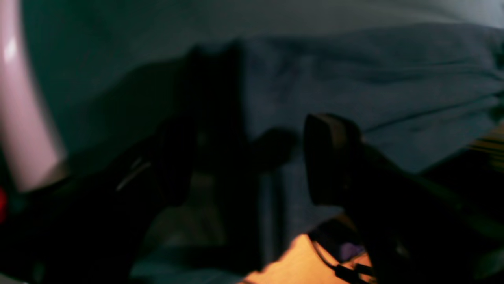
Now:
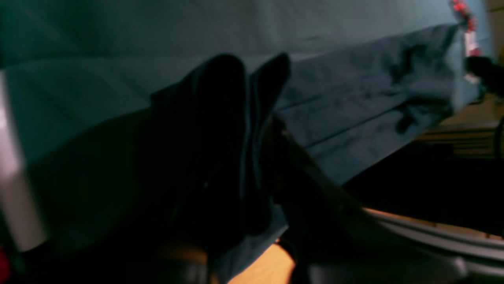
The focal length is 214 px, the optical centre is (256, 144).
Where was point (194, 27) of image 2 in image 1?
out of view
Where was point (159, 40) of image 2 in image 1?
out of view
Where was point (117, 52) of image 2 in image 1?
out of view
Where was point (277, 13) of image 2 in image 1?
out of view
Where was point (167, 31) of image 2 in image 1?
out of view
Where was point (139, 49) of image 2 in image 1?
out of view
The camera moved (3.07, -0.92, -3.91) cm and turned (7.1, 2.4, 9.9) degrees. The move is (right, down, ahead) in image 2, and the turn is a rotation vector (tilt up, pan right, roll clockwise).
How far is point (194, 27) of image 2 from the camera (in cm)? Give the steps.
Same point in image 1: out of view, so can't triangulate
Depth ≈ 17.2 cm
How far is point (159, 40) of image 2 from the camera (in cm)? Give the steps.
Same point in image 1: out of view, so can't triangulate
Depth ≈ 15.9 cm
